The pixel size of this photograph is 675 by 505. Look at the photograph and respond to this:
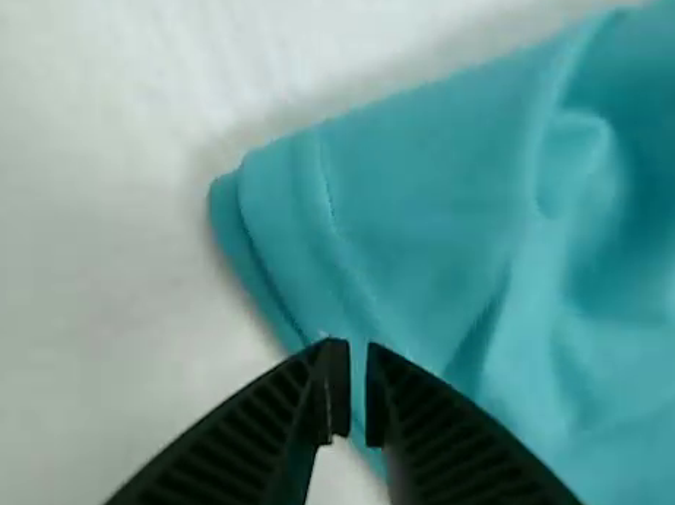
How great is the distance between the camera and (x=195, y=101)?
144 mm

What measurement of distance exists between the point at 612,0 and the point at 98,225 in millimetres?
122

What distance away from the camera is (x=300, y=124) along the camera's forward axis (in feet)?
0.48

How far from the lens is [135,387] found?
0.574ft

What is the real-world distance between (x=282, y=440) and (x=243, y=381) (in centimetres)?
7.3

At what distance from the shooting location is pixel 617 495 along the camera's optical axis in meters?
0.17

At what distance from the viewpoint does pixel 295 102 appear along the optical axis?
14.3cm

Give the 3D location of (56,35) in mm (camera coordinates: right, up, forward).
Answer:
(-58, 45, 141)

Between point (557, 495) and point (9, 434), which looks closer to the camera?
point (557, 495)

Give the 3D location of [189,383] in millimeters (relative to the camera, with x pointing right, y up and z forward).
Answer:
(-38, -34, 174)

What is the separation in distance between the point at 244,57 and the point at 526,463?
97 mm

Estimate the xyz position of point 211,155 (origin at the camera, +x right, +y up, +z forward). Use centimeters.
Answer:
(-2.8, 2.1, 14.9)

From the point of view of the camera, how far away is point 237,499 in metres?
0.09

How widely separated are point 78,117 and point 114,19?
0.074ft

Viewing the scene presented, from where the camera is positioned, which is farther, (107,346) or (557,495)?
(107,346)

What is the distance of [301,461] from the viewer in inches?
4.19

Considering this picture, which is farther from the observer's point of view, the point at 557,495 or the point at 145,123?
the point at 145,123

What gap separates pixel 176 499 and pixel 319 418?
1.35 inches

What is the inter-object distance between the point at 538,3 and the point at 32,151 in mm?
112

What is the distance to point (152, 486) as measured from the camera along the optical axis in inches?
3.56

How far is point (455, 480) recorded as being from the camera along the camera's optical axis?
0.298ft
